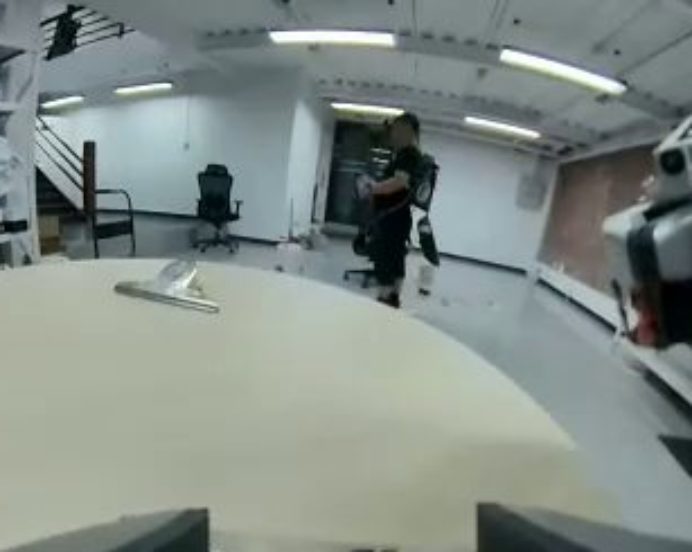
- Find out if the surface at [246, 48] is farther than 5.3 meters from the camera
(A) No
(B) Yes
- A
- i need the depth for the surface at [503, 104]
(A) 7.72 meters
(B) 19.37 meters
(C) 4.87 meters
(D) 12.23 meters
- C
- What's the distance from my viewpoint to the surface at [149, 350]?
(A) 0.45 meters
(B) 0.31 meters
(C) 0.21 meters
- B
